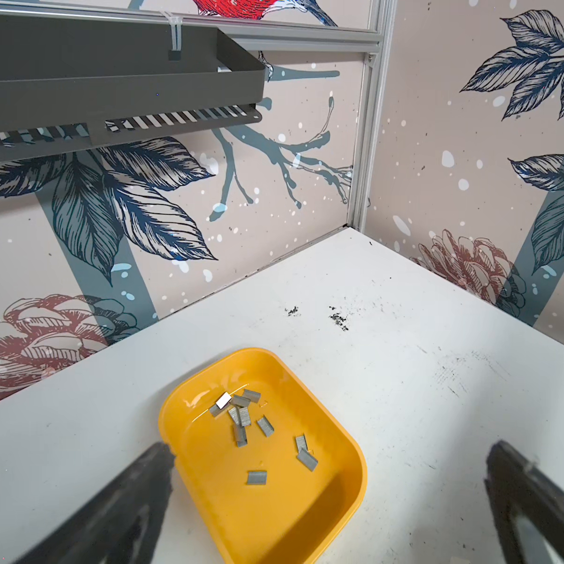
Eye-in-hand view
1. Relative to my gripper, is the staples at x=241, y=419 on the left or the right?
My answer: left.
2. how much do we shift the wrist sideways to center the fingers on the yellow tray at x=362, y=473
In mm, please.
About 40 mm to the right, I think.
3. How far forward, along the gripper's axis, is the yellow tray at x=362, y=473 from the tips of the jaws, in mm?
157 mm forward.
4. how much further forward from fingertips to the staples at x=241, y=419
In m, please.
0.250 m or so.
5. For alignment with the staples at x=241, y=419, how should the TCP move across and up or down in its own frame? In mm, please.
The gripper should go 116 mm to the left and 277 mm down.
